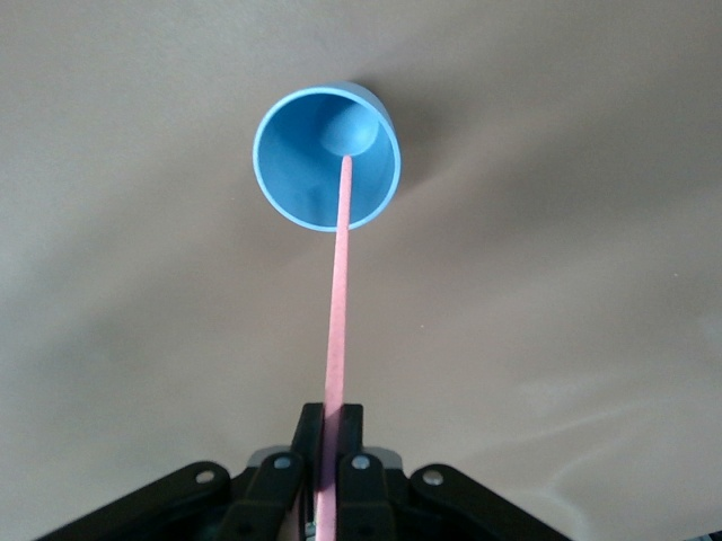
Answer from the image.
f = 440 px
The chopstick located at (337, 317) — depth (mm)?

176 millimetres.

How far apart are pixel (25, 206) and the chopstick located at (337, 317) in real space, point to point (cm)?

35.8 centimetres.

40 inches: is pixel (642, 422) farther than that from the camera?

No.

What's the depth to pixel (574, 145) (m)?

0.321 metres.

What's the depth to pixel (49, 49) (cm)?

31.3 centimetres.

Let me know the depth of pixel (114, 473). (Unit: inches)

22.4 inches.

